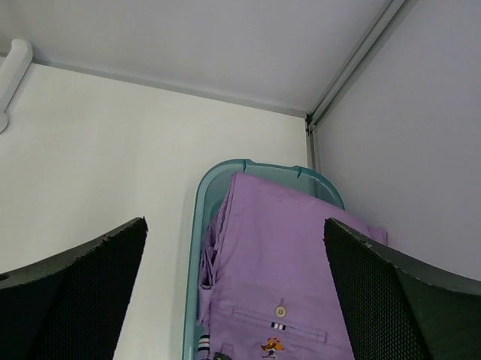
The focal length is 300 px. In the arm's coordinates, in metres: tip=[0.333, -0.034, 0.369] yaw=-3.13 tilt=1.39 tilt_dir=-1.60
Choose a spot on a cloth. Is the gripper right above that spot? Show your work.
Cloth: pixel (269, 303)
Going straight down, the gripper lands at: (187, 297)
Gap right in the image ≈ 0.123 m
Gap up in the image ≈ 0.001 m
Image right, in the arm's axes = (cos(yaw), sin(yaw)) = (cos(-3.13), sin(-3.13)) = (-1.000, -0.012)
Image up, in the arm's axes = (-sin(yaw), cos(yaw)) = (0.012, -1.000)
Move = gap right · image right + gap up · image up = 0.123 · (-1.000, -0.012) + 0.001 · (0.012, -1.000) = (-0.123, -0.002) m
Goal = tip + move = (0.333, -0.034) + (-0.123, -0.002) = (0.210, -0.036) m
Length of the move = √((-0.123)² + (-0.002)²) = 0.123 m
Lined up (within 0.02 m)? 0.123 ≥ 0.02, so no
